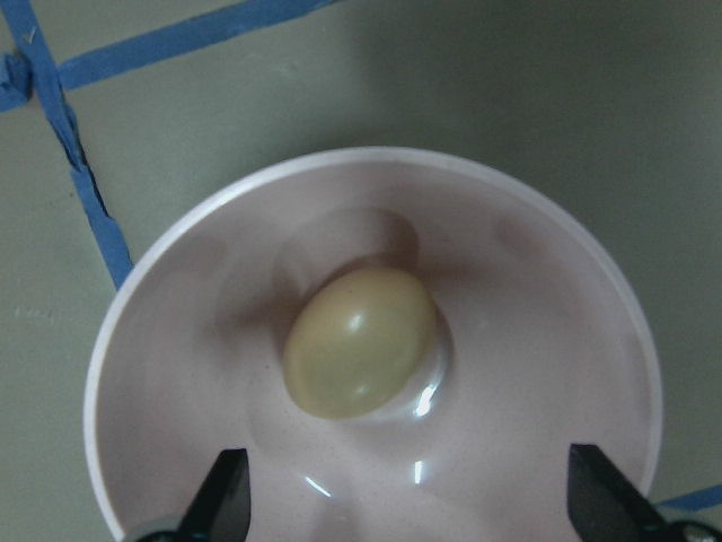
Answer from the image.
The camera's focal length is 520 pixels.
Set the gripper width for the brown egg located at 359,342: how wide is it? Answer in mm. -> 56 mm
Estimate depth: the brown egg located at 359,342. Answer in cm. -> 16.3 cm
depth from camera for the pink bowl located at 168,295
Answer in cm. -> 14.3 cm
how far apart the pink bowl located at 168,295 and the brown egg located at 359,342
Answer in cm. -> 5.8 cm
